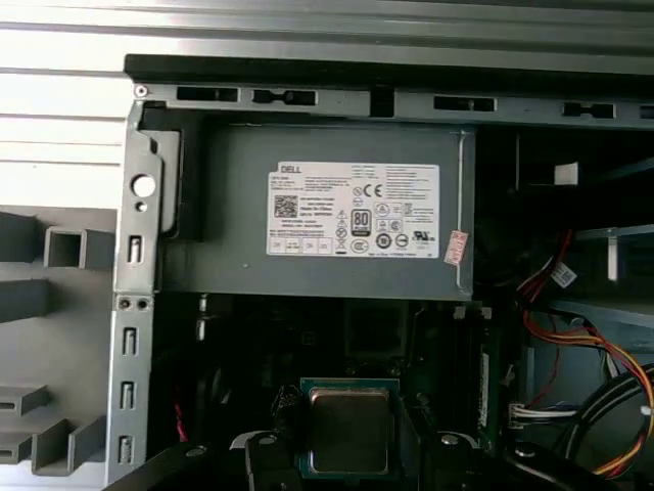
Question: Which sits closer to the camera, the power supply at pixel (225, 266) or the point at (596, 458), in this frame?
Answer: power supply at pixel (225, 266)

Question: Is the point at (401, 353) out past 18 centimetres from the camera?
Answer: Yes

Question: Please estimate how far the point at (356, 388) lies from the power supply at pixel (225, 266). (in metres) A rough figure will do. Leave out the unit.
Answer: 0.08

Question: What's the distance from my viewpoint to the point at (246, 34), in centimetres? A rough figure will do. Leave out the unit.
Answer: 35

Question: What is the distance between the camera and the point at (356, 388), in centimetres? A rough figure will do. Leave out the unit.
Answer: 15

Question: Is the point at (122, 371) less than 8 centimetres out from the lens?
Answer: No

